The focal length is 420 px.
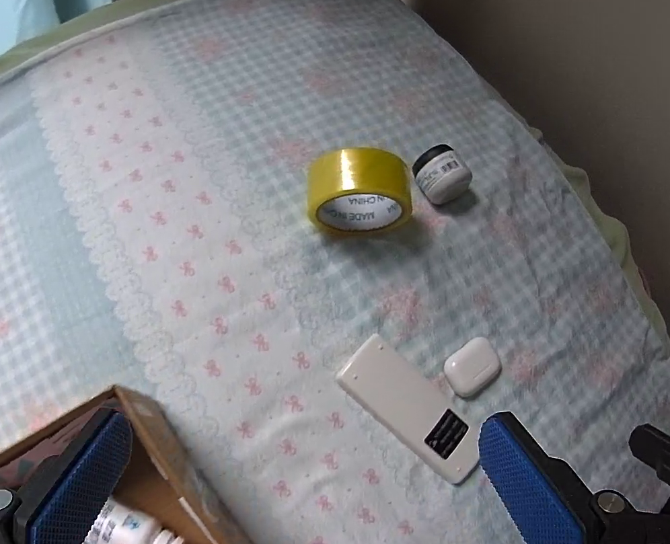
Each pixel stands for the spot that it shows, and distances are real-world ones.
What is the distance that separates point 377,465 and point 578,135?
64.3 centimetres

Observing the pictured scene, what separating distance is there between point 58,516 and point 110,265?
0.345 meters

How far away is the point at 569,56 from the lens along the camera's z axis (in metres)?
0.552

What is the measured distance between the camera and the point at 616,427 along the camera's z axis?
1.333ft

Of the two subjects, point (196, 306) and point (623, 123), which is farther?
point (623, 123)

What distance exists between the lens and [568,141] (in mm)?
646

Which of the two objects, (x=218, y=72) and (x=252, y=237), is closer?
(x=252, y=237)

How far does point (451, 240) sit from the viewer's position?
44.7cm

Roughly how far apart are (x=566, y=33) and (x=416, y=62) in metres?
0.285

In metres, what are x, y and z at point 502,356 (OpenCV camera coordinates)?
(0.180, 0.088, 0.412)

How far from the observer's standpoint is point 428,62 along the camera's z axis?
55.5 centimetres

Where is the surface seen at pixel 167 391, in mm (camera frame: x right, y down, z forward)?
(-148, 105, 335)

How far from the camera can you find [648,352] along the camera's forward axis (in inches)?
17.91

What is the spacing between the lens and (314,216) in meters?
0.382

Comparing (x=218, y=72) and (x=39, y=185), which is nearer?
(x=39, y=185)

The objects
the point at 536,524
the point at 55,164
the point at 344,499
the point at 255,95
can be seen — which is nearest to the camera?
the point at 536,524

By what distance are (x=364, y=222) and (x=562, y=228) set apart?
0.936ft

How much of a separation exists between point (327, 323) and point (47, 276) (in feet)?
0.938

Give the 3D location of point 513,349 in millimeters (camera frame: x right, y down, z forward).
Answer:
(196, 81, 417)

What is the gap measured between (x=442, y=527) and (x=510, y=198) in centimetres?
38.8

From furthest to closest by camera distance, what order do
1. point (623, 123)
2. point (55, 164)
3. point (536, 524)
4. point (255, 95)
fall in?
point (623, 123) → point (255, 95) → point (55, 164) → point (536, 524)

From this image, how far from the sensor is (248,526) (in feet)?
1.007

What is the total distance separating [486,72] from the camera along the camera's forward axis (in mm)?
722
